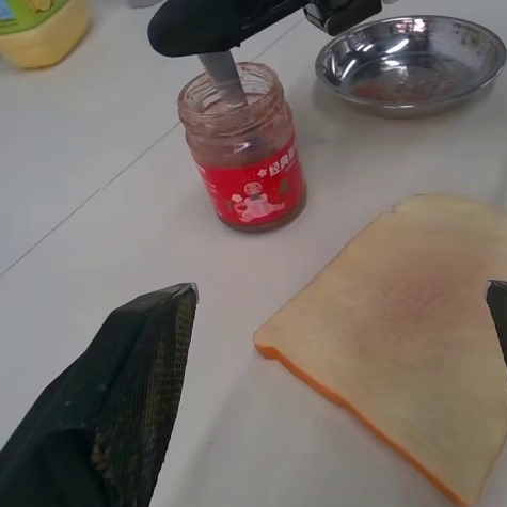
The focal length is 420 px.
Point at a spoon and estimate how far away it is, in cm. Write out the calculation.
Pixel: (223, 75)
Opposite edges: (214, 53), (240, 107)
Size in pixels = sqrt((240 - 214)^2 + (107 - 53)^2) = 60 px
Actual size ≈ 2.9 cm
Distance = focal length * actual size / size in pixels = 420 * 2.9 / 60 = 20.3 cm
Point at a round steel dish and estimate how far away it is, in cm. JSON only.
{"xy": [413, 65], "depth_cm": 34.7}
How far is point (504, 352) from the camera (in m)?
0.098
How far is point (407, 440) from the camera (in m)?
0.165
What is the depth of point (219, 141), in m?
0.205
